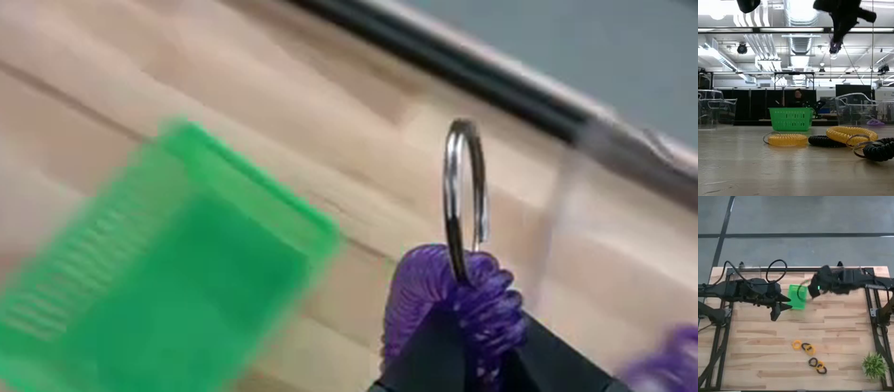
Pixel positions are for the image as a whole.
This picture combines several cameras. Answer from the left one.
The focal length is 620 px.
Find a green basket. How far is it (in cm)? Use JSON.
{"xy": [148, 288], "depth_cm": 35.3}
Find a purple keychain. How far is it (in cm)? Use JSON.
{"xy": [469, 320], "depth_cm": 9.6}
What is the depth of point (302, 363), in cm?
35.4
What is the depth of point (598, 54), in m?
1.53
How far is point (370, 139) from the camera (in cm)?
40.6
